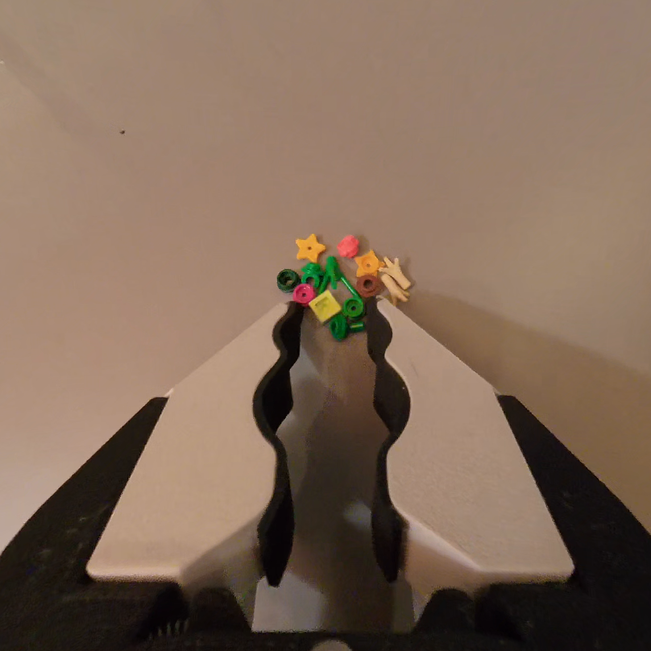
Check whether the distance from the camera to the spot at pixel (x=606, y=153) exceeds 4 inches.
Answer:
Yes.
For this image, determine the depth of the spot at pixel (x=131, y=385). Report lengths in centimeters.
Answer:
Roughly 15 centimeters.
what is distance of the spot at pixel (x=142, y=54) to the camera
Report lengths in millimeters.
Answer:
I'd estimate 181 millimeters.
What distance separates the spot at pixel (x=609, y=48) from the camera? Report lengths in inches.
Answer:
It's about 7 inches away.
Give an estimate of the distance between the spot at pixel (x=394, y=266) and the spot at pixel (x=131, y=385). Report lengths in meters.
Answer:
~0.10 meters
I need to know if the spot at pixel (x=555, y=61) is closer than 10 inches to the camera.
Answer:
Yes.
